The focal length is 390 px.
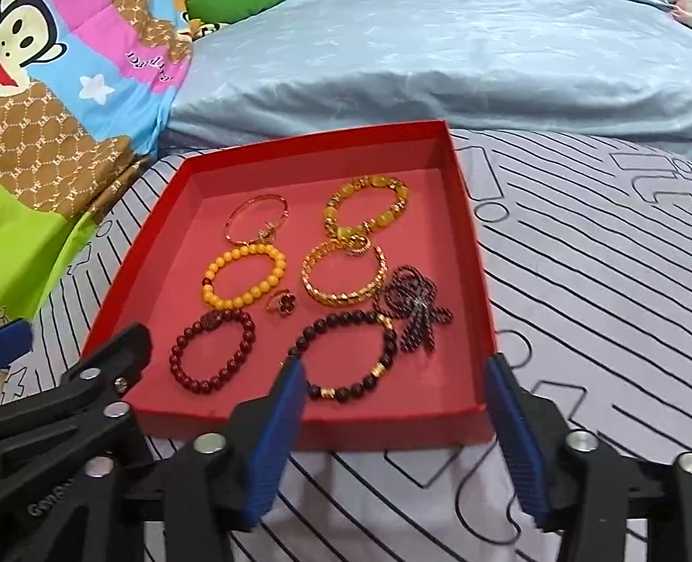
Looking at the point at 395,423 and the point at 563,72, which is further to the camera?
the point at 563,72

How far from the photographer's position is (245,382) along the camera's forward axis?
0.755ft

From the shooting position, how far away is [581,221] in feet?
0.842

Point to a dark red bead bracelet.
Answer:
(176, 354)

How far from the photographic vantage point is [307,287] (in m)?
0.259

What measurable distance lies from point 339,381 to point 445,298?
0.271 ft

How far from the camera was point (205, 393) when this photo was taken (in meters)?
0.228

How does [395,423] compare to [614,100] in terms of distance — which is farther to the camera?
[614,100]

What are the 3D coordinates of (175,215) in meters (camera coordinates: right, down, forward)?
(-0.150, -0.055, 0.322)

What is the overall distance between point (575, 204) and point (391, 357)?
192mm

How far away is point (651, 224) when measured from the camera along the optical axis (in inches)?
9.41

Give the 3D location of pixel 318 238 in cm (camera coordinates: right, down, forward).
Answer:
(-2.1, -3.2, 29.9)

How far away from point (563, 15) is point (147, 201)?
764 millimetres

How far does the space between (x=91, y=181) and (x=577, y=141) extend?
550 mm

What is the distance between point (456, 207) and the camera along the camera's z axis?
0.270 meters

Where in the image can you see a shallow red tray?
[328, 421]

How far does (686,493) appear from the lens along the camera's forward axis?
0.044 meters

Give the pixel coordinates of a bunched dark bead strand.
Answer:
(414, 311)

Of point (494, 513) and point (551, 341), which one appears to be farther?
point (551, 341)

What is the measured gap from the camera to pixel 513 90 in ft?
1.271
